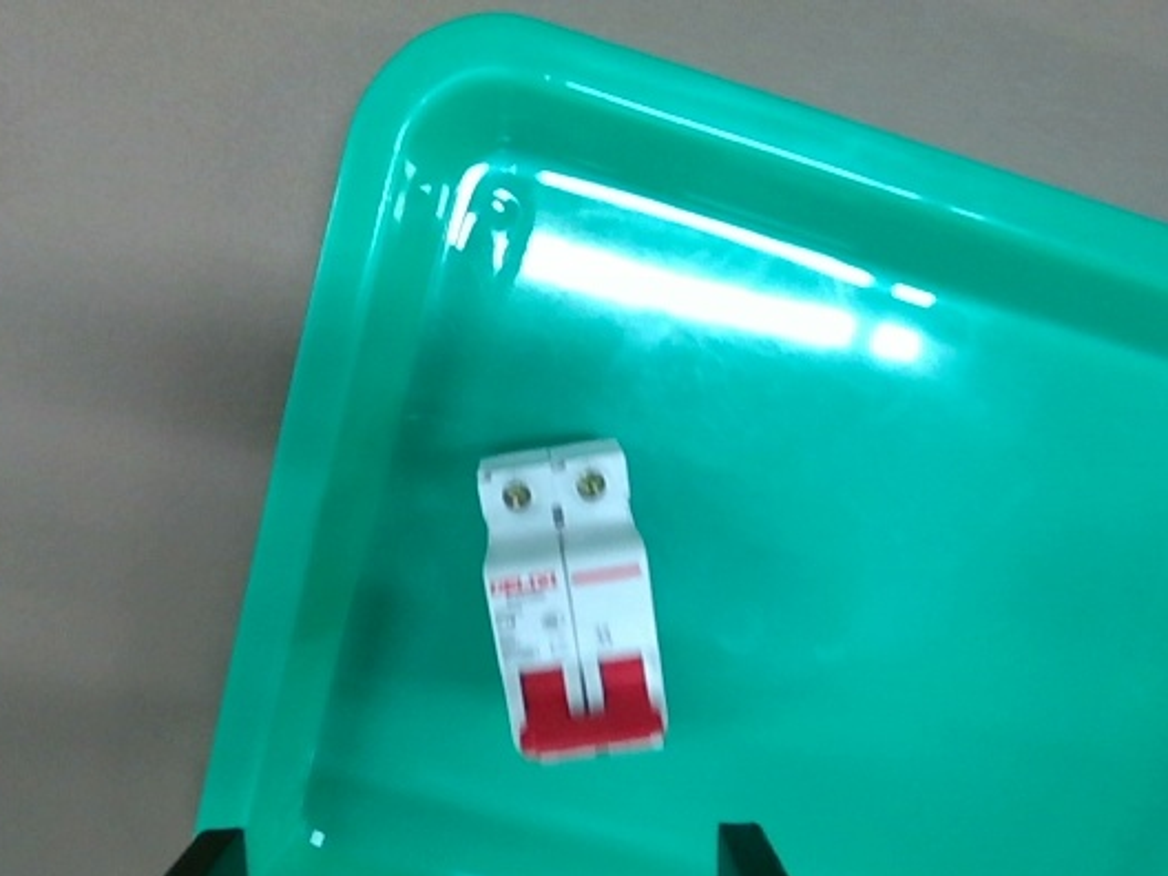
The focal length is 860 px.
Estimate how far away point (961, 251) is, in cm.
20.9
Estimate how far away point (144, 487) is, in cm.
24.3
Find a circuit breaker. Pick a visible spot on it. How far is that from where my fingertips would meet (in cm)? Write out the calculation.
Where the fingertips would meet: pixel (482, 846), depth ~ 16.4 cm
Circuit breaker: pixel (576, 596), depth ~ 18.4 cm
Ahead = object depth - fingertip depth = 18.4 - 16.4 = 2.0 cm
Right of the fingertips ~ 1.9 cm
Down from the fingertips ~ -4.7 cm
Total distance = sqrt(ahead**2 + right**2 + down**2) = sqrt(2.0**2 + 1.9**2 + (-4.7)**2) = 5.4 cm
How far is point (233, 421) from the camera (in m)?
0.238
